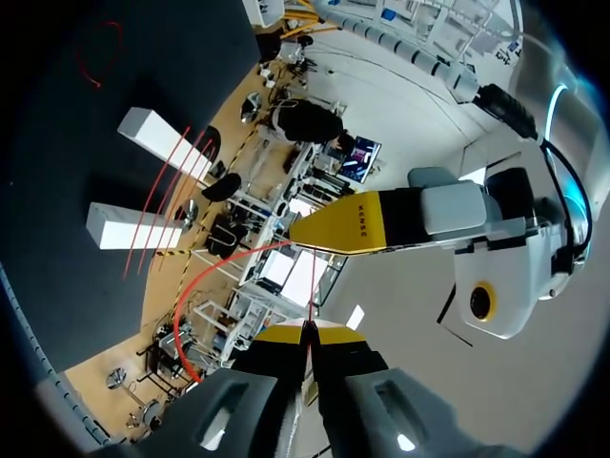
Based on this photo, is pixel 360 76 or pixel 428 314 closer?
pixel 428 314

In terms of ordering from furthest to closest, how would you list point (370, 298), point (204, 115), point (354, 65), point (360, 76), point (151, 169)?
point (370, 298) > point (360, 76) > point (354, 65) > point (204, 115) > point (151, 169)

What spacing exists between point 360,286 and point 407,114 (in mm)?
3559

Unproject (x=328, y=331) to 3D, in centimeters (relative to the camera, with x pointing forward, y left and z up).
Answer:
(8.5, -0.8, -4.5)

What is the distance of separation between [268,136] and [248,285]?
12.761 ft

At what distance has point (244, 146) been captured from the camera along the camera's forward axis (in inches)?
83.85

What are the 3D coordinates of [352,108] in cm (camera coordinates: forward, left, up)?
(280.2, -69.6, 206.2)

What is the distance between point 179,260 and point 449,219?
238.3 cm

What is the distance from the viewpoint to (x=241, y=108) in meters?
1.664

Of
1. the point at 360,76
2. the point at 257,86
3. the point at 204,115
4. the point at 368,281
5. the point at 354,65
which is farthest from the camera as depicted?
the point at 368,281

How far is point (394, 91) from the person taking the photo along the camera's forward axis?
197.3 cm

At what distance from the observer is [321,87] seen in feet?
8.337

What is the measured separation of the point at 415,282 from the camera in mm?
2333

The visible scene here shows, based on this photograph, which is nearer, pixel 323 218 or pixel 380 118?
pixel 323 218

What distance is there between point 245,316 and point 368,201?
484.4 centimetres

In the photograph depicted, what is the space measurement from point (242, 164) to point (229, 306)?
138.51 inches

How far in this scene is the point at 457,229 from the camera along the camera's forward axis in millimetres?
71

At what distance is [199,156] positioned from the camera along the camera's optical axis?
435 millimetres

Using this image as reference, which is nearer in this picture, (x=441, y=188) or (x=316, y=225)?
(x=441, y=188)

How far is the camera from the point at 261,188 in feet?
11.221

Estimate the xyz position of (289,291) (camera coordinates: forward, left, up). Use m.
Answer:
(2.308, 0.245, -0.686)

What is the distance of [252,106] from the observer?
1778 millimetres

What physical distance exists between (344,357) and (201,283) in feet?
10.297
